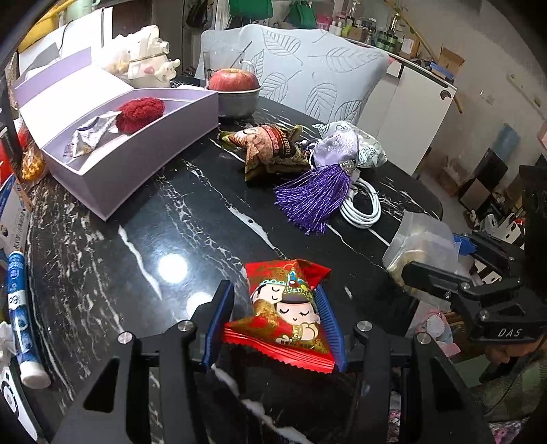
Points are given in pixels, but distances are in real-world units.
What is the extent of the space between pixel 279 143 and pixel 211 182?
0.260 feet

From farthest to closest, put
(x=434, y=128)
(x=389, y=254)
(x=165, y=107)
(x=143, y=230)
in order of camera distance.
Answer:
(x=434, y=128)
(x=165, y=107)
(x=143, y=230)
(x=389, y=254)

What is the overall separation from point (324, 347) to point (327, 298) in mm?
25

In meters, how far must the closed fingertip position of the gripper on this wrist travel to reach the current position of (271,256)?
0.037

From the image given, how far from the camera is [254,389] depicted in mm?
103

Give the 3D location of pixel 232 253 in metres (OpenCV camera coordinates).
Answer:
(-0.031, 0.017, 0.161)

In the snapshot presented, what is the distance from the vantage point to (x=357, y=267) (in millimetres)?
167

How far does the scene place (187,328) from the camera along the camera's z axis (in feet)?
0.242

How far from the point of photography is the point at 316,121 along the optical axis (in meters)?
0.347

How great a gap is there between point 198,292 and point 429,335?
0.141 m

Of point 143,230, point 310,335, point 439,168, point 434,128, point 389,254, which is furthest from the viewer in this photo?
point 439,168

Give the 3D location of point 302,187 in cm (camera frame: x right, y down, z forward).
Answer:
(2.9, -4.2, 19.8)

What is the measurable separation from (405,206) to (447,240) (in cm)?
12.3

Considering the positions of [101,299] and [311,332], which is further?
[101,299]

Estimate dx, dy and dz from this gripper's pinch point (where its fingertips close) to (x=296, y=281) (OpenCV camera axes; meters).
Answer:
(0.012, -0.011, -0.033)

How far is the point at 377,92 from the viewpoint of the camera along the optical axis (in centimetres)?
111.0

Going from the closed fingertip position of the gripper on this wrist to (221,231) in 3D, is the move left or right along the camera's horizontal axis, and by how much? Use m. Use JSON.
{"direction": "left", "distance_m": 0.043}

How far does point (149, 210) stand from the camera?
17.6 cm

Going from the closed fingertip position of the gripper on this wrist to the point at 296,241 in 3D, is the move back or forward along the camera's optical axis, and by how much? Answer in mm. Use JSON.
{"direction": "forward", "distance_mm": 45}

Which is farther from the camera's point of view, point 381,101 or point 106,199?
point 381,101

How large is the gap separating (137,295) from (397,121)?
1.655m

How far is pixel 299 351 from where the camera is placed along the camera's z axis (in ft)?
0.261

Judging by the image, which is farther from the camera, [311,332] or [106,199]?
[106,199]

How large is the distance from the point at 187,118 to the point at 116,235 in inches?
6.31

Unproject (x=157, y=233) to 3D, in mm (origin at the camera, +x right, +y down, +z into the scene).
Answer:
(-100, 2, 163)

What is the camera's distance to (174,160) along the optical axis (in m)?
0.225

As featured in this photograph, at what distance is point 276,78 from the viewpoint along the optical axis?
18.27 inches
